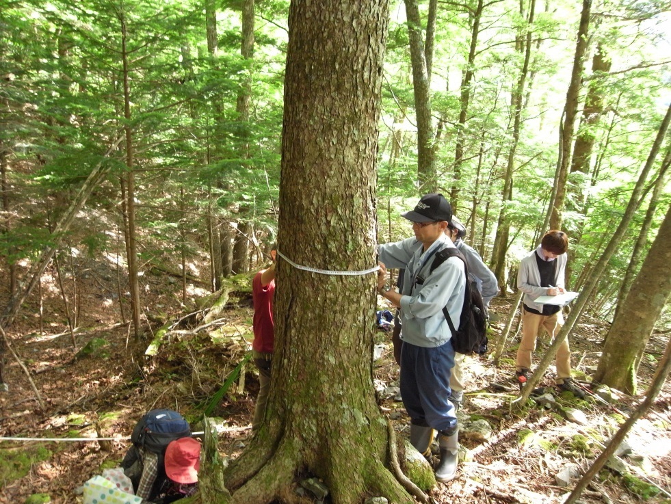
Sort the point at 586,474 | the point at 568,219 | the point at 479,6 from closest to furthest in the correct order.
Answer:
the point at 586,474 → the point at 568,219 → the point at 479,6

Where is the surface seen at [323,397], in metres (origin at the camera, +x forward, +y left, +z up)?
(2.64, 0.08, -1.00)

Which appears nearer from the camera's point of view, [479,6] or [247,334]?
[247,334]

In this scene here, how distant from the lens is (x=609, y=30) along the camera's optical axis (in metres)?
5.47

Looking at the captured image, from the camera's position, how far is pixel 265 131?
23.8 feet

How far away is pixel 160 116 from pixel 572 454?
6.68 m

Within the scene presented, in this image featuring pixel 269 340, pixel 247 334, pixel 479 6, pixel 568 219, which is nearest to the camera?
pixel 269 340

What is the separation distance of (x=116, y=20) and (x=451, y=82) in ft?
61.0

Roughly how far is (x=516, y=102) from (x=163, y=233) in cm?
1033

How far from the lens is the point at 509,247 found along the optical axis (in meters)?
13.7

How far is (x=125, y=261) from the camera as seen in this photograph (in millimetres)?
14008

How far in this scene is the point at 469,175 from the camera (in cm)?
955

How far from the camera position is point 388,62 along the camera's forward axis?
10.6 meters

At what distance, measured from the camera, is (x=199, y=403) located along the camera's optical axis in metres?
5.30

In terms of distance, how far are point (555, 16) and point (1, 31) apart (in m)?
11.2

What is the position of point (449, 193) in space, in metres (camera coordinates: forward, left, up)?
(8.91, -2.63, 1.34)

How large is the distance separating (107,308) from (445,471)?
41.0ft

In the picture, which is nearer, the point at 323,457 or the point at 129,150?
the point at 323,457

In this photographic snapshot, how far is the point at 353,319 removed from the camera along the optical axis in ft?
8.68

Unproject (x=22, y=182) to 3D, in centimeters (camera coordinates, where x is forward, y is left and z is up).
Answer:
(849, 688, 153)

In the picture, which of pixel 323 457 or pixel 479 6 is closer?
pixel 323 457

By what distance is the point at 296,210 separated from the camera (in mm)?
2508

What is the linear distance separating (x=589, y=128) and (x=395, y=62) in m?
4.83
